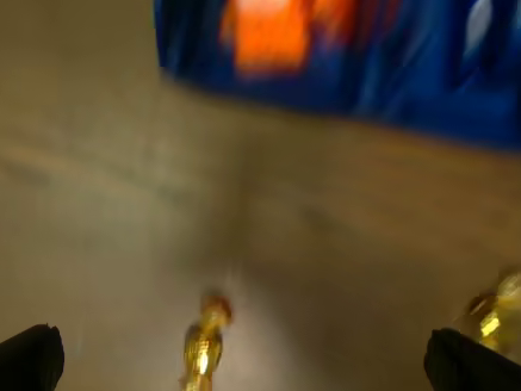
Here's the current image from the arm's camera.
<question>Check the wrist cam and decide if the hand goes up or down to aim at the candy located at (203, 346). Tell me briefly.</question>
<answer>The gripper should go down.</answer>
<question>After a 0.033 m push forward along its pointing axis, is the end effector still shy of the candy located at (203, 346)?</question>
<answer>Yep</answer>
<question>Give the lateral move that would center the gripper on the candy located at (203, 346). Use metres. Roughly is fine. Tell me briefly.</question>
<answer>0.03 m to the left.</answer>
